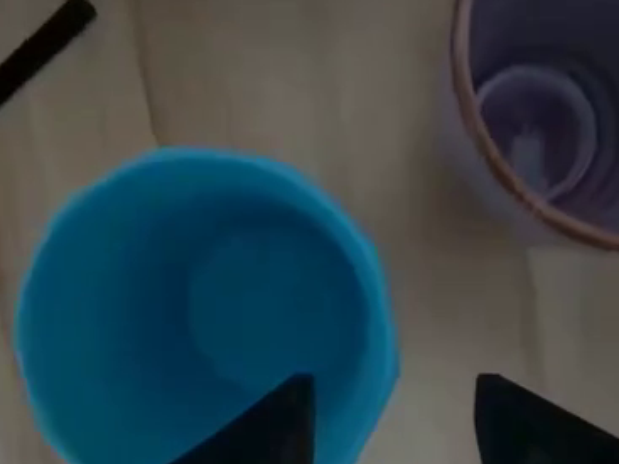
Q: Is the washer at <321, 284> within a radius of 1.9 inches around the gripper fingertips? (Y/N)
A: Not in frame.
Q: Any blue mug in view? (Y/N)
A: Y.
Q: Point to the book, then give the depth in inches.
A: Not in the image.
